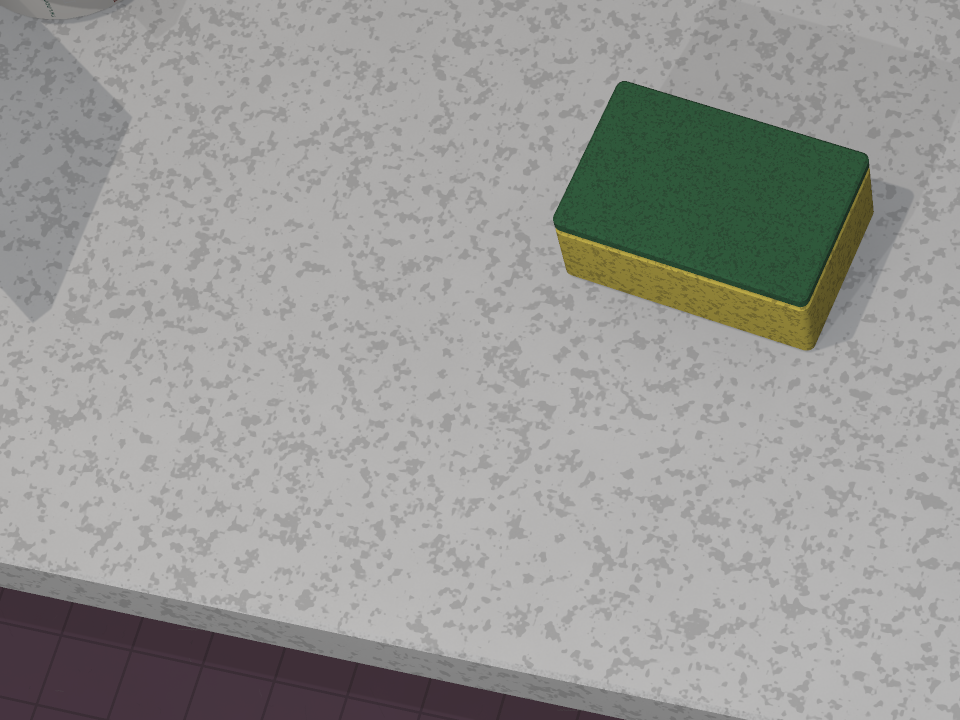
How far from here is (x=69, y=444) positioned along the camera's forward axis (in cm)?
125.0

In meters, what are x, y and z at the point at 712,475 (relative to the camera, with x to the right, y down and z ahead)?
(0.082, 0.041, 1.206)

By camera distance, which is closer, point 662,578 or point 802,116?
point 662,578

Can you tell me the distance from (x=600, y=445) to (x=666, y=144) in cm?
11.1

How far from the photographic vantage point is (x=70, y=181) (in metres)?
1.302

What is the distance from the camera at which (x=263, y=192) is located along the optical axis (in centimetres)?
128.7

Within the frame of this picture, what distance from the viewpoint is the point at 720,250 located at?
120.0 cm

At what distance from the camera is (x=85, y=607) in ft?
7.305

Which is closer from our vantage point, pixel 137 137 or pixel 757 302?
pixel 757 302

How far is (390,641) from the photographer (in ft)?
3.925

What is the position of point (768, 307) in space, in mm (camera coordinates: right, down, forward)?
(102, -18, 1202)

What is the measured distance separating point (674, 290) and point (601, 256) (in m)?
0.029

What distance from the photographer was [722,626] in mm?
1179

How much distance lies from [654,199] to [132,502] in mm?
218

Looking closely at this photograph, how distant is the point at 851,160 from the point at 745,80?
83mm

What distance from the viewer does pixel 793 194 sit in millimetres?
1206

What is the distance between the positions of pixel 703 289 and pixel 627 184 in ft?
0.153

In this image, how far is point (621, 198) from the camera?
3.990 feet

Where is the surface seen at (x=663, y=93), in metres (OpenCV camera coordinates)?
(0.066, -0.096, 1.233)

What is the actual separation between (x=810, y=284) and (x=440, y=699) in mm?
1010
